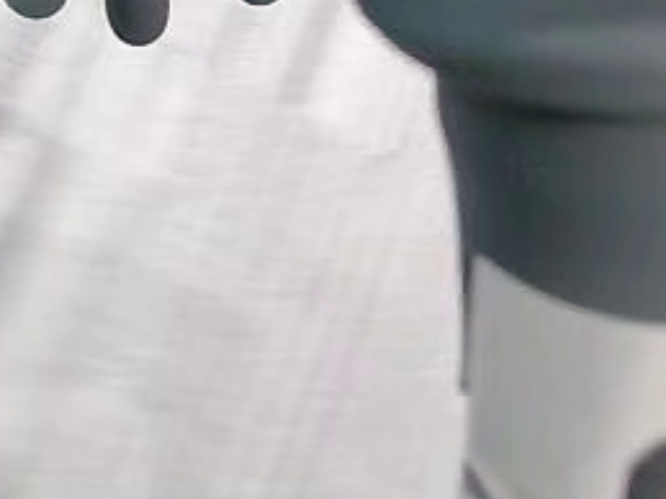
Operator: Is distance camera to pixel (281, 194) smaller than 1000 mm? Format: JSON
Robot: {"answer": true}
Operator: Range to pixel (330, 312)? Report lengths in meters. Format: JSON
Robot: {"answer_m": 0.655}
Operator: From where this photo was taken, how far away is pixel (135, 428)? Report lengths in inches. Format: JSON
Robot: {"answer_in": 22.5}
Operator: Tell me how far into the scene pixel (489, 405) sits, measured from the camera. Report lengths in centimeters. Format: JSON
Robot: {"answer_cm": 8.8}
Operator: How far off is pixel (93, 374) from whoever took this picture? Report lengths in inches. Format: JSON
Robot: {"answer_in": 21.8}
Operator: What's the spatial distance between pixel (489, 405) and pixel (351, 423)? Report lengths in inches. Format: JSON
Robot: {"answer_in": 23.3}
